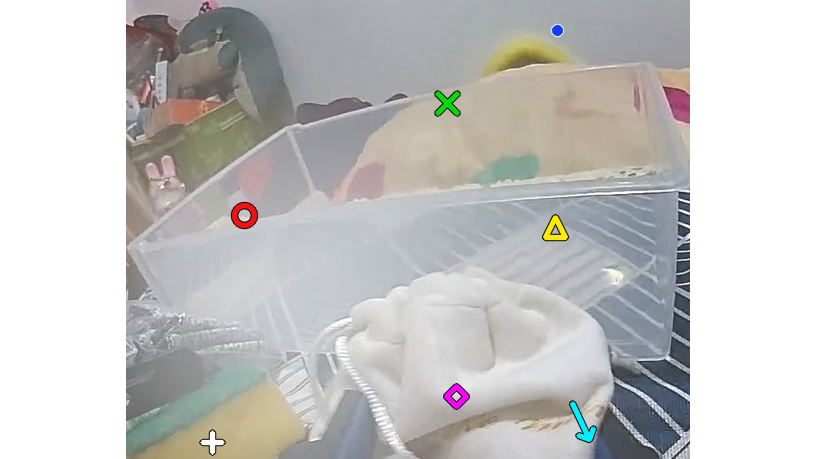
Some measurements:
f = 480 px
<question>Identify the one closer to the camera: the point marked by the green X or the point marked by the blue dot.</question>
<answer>point marked by the green X</answer>
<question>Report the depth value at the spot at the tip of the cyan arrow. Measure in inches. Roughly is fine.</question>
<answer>4</answer>
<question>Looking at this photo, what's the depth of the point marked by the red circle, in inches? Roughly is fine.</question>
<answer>12</answer>
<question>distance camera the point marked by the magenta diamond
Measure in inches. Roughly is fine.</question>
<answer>4</answer>
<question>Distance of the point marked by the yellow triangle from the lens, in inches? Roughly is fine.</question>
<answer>5</answer>
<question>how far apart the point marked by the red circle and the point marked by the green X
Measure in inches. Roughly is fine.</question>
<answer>6</answer>
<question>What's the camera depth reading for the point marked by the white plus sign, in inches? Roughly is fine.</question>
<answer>6</answer>
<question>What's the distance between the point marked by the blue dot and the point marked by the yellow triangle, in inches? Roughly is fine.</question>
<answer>56</answer>
